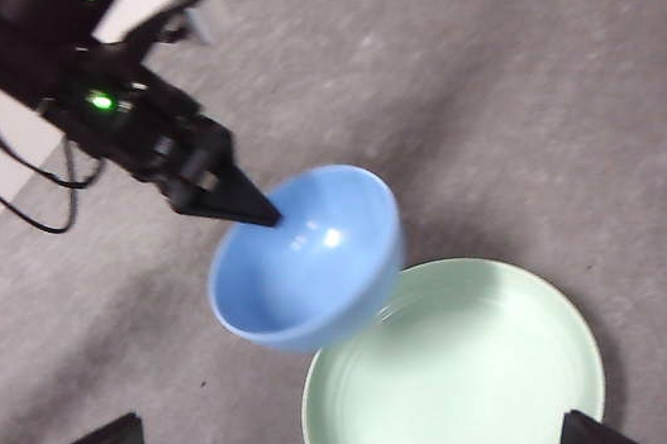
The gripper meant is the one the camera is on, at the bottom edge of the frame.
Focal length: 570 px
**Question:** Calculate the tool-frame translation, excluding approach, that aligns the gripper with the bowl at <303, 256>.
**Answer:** 3.7cm to the left, 5.6cm down

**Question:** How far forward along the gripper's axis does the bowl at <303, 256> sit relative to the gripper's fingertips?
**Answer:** 30.1cm

